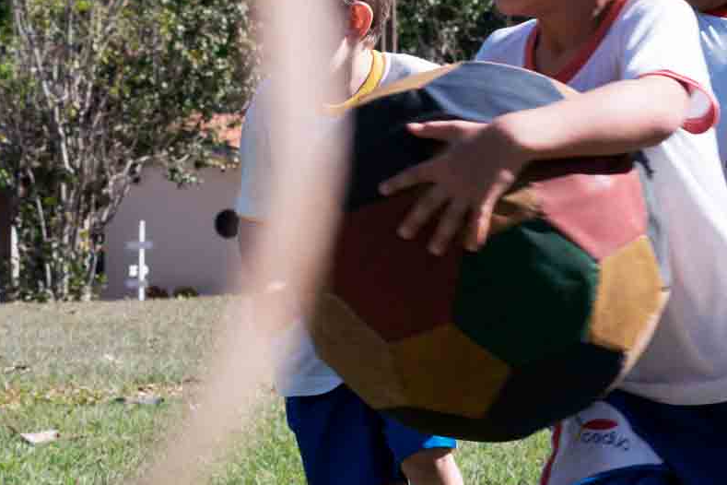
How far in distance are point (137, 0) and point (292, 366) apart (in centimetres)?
2175

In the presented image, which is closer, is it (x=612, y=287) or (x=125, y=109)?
(x=612, y=287)

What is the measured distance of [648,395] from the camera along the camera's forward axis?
2.46m

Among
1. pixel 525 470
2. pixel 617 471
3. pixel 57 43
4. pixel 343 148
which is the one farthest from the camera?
pixel 57 43

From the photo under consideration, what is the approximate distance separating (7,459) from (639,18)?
4.34 meters

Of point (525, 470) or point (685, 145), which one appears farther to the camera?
point (525, 470)

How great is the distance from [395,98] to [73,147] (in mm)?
21097

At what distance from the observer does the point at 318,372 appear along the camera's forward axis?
3367mm

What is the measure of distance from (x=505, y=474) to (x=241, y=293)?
3.06 m

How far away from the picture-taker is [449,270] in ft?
6.71

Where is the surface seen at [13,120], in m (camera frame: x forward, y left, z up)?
(22.83, 4.54, 1.58)

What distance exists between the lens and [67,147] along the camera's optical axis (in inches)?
895

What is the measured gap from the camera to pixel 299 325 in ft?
10.3

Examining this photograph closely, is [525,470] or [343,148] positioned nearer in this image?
[343,148]

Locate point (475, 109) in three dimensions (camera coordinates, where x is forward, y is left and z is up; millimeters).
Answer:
(2086, -132, 157)

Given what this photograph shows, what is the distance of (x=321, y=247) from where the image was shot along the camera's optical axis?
212cm

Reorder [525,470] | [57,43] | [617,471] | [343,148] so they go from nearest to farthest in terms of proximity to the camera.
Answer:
[343,148] < [617,471] < [525,470] < [57,43]

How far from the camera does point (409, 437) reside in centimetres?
337

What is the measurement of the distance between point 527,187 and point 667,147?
40cm

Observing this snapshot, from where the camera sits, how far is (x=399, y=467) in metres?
3.45

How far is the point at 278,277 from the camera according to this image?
8.87ft

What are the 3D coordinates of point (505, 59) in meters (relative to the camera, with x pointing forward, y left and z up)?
(2.68, -0.22, 0.28)

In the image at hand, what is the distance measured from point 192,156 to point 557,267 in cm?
2331
